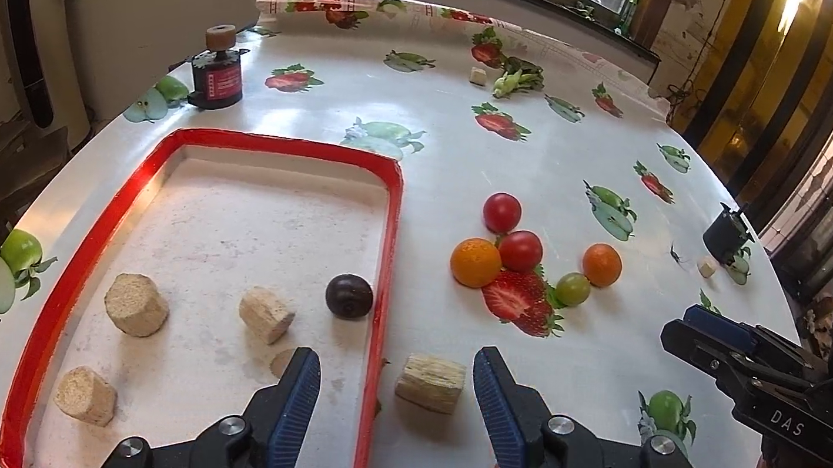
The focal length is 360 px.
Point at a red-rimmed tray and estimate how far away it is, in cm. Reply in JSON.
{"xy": [347, 188], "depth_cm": 28.8}
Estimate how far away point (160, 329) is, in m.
0.184
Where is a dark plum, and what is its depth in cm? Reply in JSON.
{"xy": [350, 296], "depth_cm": 20.4}
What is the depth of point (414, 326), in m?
0.224
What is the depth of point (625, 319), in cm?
25.9
